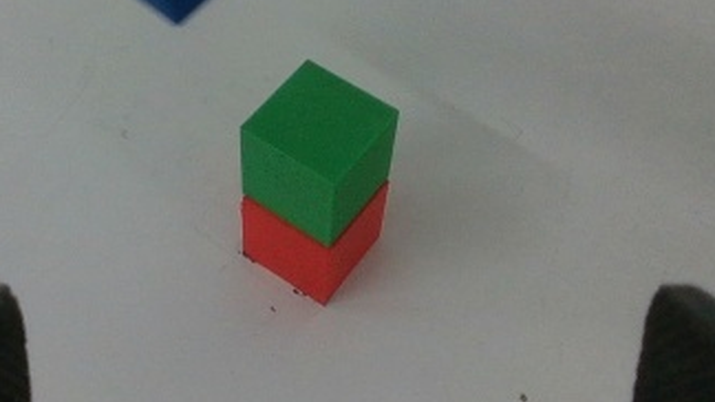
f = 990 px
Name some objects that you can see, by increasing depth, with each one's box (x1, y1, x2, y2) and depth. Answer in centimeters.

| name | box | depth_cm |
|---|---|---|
| green cube | [241, 62, 397, 247] | 41.0 |
| red cube | [241, 183, 388, 305] | 45.9 |

